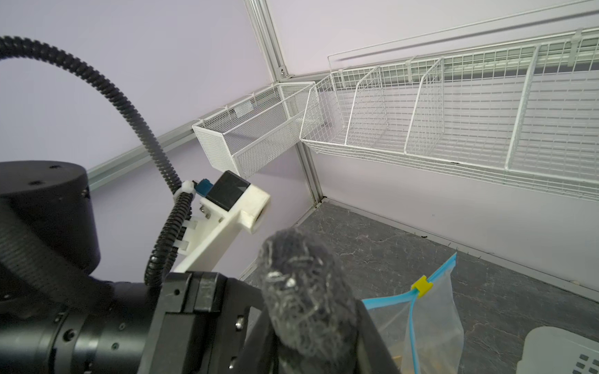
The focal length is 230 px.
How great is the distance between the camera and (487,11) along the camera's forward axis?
0.299 m

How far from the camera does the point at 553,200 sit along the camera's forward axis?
367mm

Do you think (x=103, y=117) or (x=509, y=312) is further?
(x=103, y=117)

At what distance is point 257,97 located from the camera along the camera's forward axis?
61.1 cm

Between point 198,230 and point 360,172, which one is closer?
point 198,230

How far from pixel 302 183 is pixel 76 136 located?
22.45 inches

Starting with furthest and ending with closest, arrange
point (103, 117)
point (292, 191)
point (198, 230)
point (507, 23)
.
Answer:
point (292, 191) > point (103, 117) > point (507, 23) > point (198, 230)

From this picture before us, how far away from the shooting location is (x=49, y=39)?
0.390m

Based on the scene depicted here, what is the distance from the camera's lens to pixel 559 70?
279 millimetres

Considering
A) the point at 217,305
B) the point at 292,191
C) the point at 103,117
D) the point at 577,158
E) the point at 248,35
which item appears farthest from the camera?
the point at 292,191

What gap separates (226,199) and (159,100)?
1.398 feet

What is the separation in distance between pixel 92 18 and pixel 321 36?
0.418 meters

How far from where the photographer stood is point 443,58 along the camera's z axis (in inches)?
13.53

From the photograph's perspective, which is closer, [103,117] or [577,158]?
[577,158]

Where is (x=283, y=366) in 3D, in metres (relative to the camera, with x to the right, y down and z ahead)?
(-0.005, 0.051, 0.072)

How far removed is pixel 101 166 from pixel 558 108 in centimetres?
73.6

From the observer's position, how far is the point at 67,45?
0.404 m

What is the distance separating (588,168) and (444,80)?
0.238 meters

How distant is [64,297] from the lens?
136mm

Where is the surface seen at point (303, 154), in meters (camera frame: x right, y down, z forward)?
(0.016, -0.104, 0.777)

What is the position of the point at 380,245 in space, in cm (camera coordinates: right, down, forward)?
(21.3, 14.2, 59.6)

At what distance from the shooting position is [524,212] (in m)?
0.411

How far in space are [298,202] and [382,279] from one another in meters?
0.390
